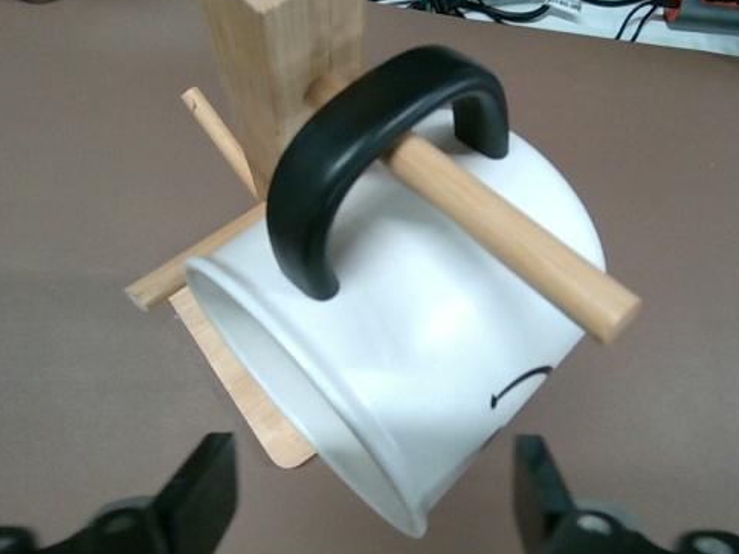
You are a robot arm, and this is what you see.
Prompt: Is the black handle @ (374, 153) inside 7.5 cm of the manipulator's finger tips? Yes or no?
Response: no

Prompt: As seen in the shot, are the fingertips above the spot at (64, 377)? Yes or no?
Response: no

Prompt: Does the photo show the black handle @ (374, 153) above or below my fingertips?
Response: above

